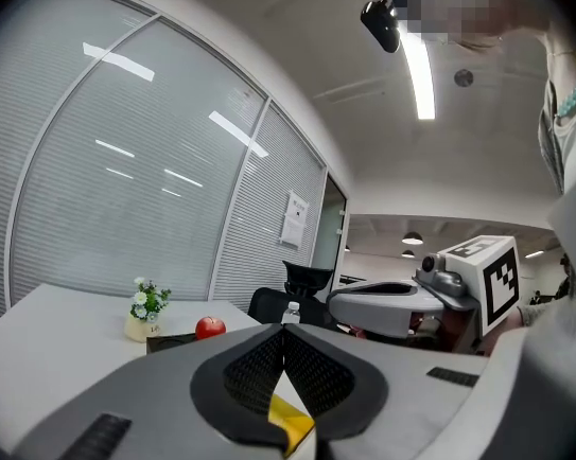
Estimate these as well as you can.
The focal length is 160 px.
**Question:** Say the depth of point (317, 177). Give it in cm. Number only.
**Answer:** 185.9

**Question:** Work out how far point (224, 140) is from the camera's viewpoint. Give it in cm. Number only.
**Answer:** 93.7

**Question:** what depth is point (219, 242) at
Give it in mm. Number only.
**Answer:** 928

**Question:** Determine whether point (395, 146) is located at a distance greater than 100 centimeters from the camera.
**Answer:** Yes

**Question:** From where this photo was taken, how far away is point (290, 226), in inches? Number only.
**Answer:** 57.5

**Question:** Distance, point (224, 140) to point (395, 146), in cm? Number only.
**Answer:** 289.2

